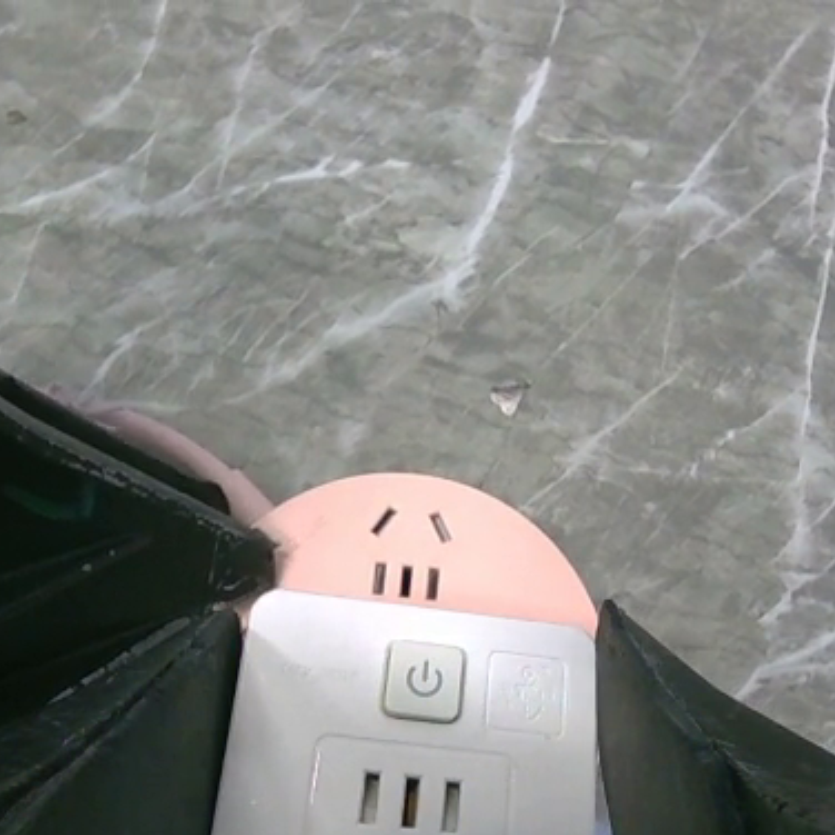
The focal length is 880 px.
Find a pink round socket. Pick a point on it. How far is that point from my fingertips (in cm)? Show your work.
Where the fingertips would meet: pixel (411, 636), depth ≈ 14.9 cm
Pink round socket: pixel (405, 538), depth ≈ 21.1 cm
Forward = object depth − fingertip depth = 21.1 − 14.9 = 6.2 cm
Right of the fingertips ≈ -0.4 cm
Down from the fingertips ≈ -1.6 cm
Distance = √(forward² + right² + down²) = √(6.2² + (-0.4)² + (-1.6)²) = 6.4 cm
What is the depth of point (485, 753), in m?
0.14
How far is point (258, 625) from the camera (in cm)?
14.0
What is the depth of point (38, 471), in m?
0.15
